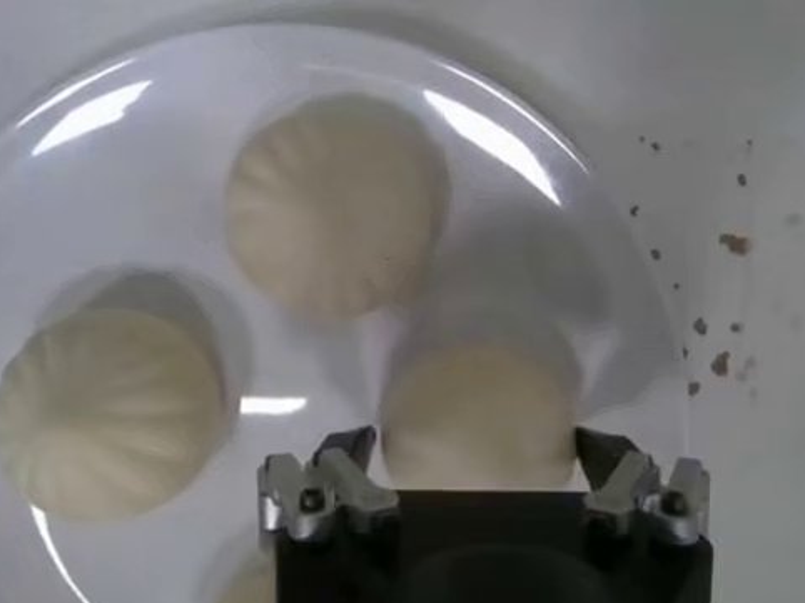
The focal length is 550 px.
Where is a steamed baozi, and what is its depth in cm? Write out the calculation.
Position in the image: (106, 413)
Opposite edges: (107, 309), (107, 520)
Apparent size = 520 − 309 = 211 px
True size ≈ 8.0 cm
Distance = focal length × true size ÷ apparent size = 550 × 8.0 ÷ 211 = 20.9 cm
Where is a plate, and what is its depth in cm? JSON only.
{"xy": [72, 222], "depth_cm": 22.3}
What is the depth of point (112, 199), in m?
0.224
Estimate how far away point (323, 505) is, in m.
0.149
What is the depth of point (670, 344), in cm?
24.8
